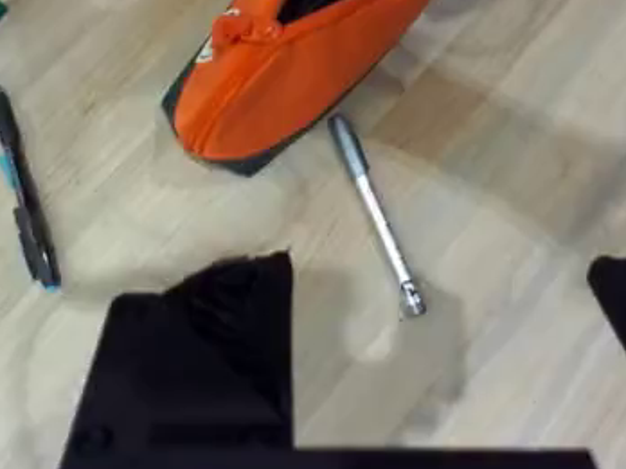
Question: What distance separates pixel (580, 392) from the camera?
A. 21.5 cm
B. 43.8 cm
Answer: B

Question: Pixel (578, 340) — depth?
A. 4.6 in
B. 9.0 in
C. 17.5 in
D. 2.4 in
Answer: C

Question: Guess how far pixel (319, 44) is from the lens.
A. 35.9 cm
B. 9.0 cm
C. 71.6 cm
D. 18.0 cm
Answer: A

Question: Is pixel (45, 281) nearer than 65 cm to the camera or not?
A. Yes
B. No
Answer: A

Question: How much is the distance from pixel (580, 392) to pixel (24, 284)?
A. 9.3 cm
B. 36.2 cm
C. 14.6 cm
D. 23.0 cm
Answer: B

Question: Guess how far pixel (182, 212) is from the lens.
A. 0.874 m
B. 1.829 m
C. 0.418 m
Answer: C

